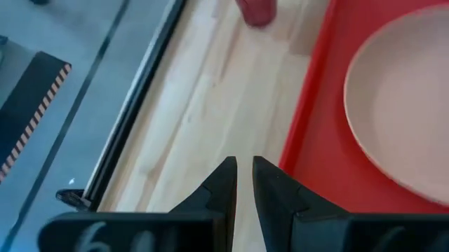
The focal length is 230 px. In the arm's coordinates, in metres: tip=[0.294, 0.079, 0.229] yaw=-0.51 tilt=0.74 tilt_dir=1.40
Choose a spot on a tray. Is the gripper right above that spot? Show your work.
Tray: at (325, 161)
Spot straight below the gripper: (283, 195)
Error right in the picture: about 0.061 m
Error up in the picture: about 0.044 m
Picture right, in the arm's axes = (cos(yaw), sin(yaw)) = (cos(-0.51), sin(-0.51)) = (0.873, -0.488)
Picture up, in the arm's axes = (-sin(yaw), cos(yaw)) = (0.488, 0.873)
Move = error right * picture right + error up * picture up = 0.061 * (0.873, -0.488) + 0.044 * (0.488, 0.873) = (0.075, 0.009) m
Goal = tip + move = (0.294, 0.079) + (0.075, 0.009) = (0.369, 0.088) m
Distance to move = sqrt(0.075^2 + 0.009^2) = 0.076 m
Lined up (within 0.02 m)? 0.076 >= 0.02, so no
